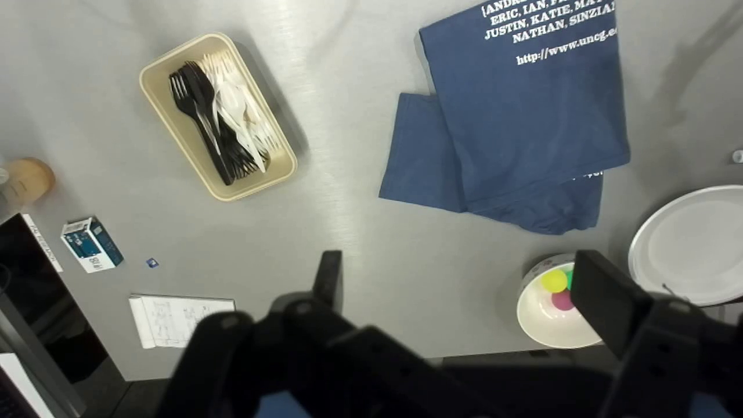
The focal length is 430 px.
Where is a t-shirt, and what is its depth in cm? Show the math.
Position in the image: (527, 116)
Edges: (430, 86), (626, 127)
Span in pixels = sqrt((626 - 430)^2 + (127 - 86)^2) = 200 px
True span: about 28.5 cm
Depth = focal length * true span / span in pixels = 430 * 28.5 / 200 = 61.3 cm
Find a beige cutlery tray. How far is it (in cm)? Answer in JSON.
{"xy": [173, 130], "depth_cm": 61.9}
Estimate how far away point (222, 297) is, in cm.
82.1
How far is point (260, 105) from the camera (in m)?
0.59
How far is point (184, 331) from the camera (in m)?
0.86
